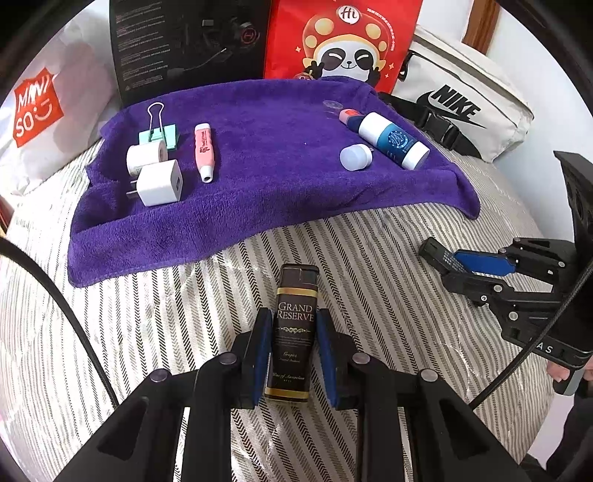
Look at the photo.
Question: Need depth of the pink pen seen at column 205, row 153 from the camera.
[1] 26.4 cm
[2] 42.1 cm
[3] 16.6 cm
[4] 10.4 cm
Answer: 3

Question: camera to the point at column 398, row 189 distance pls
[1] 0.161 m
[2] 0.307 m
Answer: 1

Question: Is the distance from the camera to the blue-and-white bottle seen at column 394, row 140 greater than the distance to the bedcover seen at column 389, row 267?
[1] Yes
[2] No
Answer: 1

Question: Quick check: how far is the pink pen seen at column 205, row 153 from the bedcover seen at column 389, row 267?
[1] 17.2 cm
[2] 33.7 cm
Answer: 1

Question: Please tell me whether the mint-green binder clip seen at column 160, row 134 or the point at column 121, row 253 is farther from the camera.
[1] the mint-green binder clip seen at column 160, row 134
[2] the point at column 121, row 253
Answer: 1

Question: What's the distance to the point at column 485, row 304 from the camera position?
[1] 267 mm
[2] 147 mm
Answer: 2

